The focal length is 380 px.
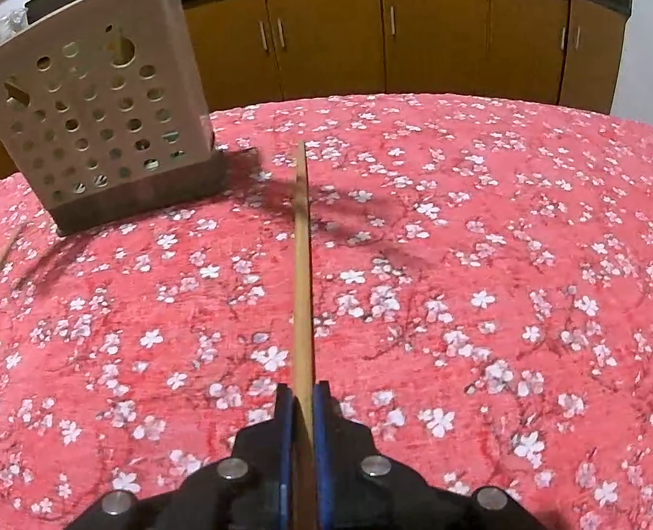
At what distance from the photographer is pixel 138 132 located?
0.19 metres

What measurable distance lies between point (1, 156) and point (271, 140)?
1666 mm

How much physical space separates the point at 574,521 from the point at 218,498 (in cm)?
11.5

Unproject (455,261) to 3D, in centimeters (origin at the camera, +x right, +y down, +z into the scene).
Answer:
(6.1, -0.3, 17.1)

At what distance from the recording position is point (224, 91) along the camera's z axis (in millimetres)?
1210

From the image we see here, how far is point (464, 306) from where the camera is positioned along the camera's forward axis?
0.497 ft

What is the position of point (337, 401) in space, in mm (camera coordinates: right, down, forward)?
(4, 46, 121)

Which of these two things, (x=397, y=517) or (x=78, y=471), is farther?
(x=78, y=471)

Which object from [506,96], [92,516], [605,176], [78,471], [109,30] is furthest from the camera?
[506,96]

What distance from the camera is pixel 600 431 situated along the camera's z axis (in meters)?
0.10

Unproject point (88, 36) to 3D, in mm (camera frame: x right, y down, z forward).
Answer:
(-116, -120, 135)

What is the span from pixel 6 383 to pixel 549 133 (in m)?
0.43

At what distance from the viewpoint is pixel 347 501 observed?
0.220 ft

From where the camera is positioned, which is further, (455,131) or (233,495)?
(455,131)

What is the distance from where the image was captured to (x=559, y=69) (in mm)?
1209

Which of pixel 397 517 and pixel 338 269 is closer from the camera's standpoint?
pixel 397 517

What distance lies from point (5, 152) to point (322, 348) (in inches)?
69.80

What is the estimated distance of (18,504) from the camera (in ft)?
0.30

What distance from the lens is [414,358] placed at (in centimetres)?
13.6

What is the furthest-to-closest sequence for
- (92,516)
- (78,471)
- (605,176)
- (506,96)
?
(506,96) → (605,176) → (78,471) → (92,516)

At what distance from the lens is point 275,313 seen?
156 mm

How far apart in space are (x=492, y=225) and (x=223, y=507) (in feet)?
0.60

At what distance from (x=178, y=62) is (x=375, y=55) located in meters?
1.23
